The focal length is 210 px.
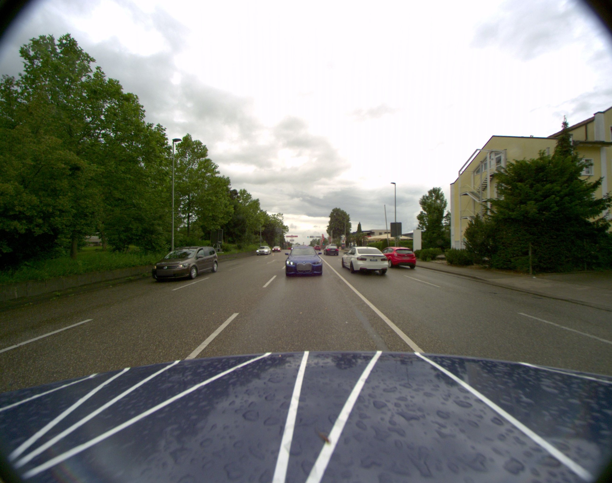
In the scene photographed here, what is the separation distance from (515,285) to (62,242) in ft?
56.9

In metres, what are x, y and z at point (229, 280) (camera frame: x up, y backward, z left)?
(-1.78, -10.58, 3.83)

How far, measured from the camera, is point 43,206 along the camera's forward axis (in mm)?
6895

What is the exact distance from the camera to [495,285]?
9250 millimetres

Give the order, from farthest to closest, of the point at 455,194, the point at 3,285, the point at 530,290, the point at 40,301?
the point at 455,194
the point at 530,290
the point at 40,301
the point at 3,285

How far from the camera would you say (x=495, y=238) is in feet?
38.7

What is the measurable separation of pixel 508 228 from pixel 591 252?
11.1 feet

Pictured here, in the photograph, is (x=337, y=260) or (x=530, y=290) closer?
(x=530, y=290)

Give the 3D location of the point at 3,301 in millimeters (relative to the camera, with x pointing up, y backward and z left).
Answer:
(-1659, -6223, 8804)

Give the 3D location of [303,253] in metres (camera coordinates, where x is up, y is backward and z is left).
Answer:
(-0.63, -13.64, 0.25)

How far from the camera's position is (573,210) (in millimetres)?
9330

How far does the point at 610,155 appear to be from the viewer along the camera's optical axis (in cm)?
1966

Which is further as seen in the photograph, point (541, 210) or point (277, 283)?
point (541, 210)

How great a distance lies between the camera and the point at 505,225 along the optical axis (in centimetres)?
1111

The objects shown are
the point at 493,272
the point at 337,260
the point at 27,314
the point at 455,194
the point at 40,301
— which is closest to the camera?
the point at 27,314

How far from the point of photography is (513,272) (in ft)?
35.8

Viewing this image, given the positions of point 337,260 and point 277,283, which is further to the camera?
point 337,260

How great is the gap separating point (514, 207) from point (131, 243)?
20598 mm

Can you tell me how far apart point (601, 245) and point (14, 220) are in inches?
901

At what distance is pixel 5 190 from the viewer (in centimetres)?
576

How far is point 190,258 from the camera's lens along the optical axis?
35.6ft

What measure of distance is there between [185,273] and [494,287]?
44.2 ft

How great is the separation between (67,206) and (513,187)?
19073mm
